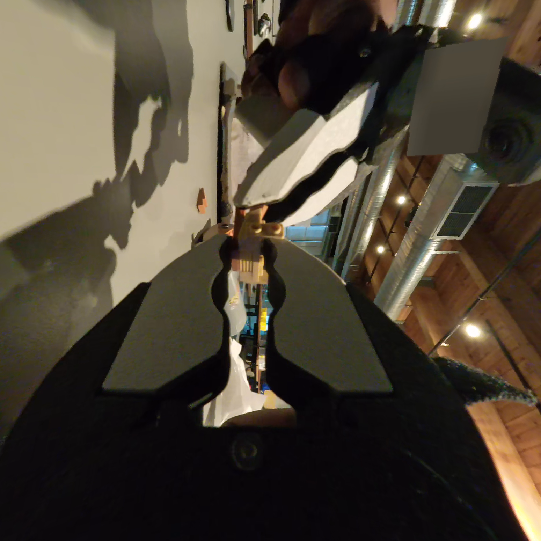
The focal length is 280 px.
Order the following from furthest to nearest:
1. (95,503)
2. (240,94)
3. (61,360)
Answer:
(240,94)
(61,360)
(95,503)

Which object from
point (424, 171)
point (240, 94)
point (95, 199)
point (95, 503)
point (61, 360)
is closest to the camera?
point (95, 503)

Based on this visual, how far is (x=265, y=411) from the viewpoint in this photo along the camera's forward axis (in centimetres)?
11.3

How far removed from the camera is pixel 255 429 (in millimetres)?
54

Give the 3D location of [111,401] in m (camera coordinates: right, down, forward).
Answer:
(-0.035, 0.028, 0.060)

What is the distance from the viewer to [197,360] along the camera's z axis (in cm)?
6.9

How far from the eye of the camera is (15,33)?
77mm

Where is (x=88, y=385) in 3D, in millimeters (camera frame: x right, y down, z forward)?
(-42, 26, 62)

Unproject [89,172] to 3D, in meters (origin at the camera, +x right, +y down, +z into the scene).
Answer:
(-0.081, -0.043, 0.116)

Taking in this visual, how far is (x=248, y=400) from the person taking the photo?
0.489m

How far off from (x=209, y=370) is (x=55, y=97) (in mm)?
112

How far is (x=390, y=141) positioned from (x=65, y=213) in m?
0.202

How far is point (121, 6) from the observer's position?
132 millimetres

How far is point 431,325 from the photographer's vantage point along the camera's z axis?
160.64 inches

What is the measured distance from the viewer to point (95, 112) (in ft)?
0.386

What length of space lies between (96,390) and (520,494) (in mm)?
4164

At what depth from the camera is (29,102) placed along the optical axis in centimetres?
8.3

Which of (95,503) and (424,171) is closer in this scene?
(95,503)

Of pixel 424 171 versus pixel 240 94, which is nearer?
pixel 240 94

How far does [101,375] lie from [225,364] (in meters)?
0.030

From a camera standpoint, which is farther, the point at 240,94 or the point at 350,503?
the point at 240,94

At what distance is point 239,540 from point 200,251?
8.4 centimetres

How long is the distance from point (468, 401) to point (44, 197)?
16.3 centimetres
